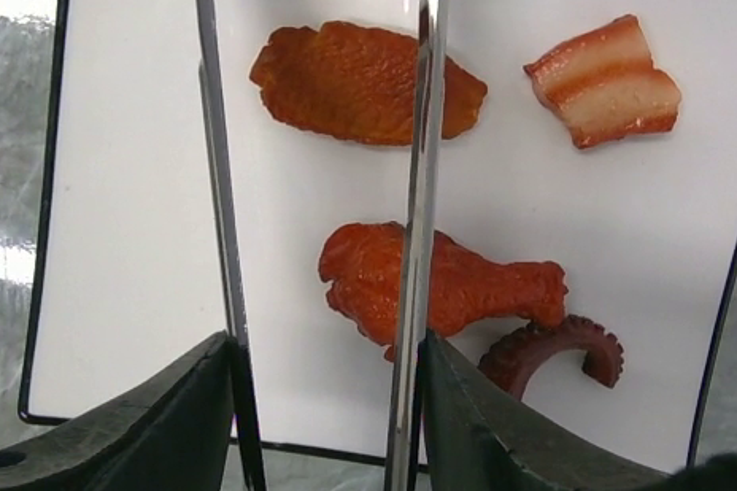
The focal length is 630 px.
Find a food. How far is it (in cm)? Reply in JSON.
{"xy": [596, 80], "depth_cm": 17.9}
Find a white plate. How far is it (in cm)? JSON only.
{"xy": [639, 218], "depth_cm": 19.3}
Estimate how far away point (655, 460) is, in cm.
19.9
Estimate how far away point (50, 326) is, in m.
0.189
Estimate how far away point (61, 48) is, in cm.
17.9
